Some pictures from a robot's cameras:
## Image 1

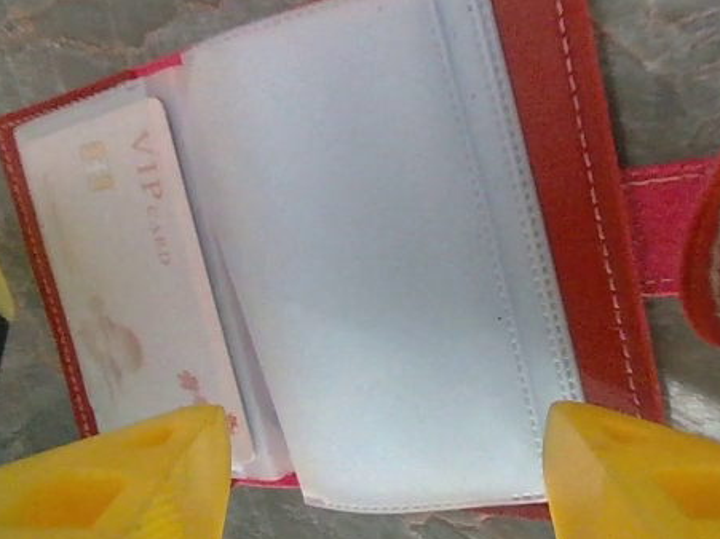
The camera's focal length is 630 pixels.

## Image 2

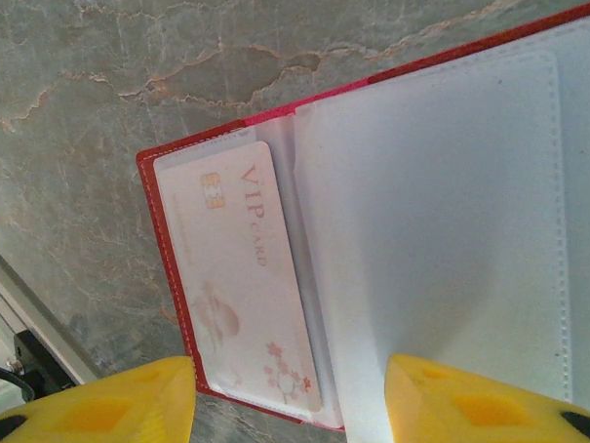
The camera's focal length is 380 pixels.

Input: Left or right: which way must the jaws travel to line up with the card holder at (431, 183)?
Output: Right
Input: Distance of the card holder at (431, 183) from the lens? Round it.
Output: 9 centimetres
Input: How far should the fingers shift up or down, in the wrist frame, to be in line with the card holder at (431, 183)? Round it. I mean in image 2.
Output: Up: 4 centimetres
